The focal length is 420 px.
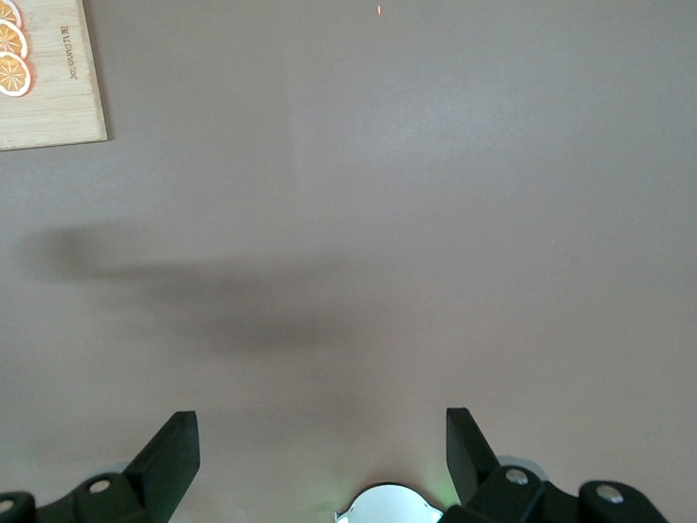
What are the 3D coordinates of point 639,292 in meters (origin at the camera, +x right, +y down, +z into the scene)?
(0.436, 0.044, 0.630)

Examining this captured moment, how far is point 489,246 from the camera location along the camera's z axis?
63.0cm

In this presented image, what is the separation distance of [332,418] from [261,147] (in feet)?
1.462

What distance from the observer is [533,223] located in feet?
2.034

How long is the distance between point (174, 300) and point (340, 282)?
0.267 meters

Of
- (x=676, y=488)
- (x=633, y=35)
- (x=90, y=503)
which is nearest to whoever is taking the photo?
(x=90, y=503)

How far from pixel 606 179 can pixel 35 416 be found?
1001 mm

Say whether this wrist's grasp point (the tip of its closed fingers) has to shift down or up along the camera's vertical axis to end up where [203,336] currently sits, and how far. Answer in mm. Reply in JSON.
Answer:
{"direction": "down", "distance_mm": 58}

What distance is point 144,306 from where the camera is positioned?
0.675m

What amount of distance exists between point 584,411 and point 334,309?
432 millimetres

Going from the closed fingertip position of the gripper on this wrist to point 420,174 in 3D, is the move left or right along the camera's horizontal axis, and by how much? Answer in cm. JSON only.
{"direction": "right", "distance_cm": 11.2}

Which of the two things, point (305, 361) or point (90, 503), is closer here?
point (90, 503)

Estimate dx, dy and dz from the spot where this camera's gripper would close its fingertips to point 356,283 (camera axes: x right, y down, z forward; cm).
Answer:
(1.9, -2.8, 48.7)

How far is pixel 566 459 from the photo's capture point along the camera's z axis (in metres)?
0.687

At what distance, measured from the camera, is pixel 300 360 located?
0.679 metres

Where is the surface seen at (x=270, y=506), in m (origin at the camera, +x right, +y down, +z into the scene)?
(-0.141, 0.426, 0.733)

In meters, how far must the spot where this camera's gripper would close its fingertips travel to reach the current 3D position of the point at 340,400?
0.550

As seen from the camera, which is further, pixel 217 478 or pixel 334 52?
pixel 217 478

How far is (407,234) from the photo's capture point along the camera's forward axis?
63.3 centimetres

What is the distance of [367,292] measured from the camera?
0.652m

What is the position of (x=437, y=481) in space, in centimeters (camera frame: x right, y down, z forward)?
(14.5, 36.8, 70.8)

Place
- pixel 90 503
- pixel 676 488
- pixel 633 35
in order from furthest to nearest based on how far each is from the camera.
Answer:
pixel 676 488 → pixel 633 35 → pixel 90 503

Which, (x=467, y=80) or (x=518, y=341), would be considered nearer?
(x=467, y=80)

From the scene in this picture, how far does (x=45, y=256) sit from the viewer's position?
0.667 m

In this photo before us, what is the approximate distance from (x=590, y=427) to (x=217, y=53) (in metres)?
0.813

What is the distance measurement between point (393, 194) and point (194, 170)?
0.300 meters

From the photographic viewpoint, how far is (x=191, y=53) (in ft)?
1.969
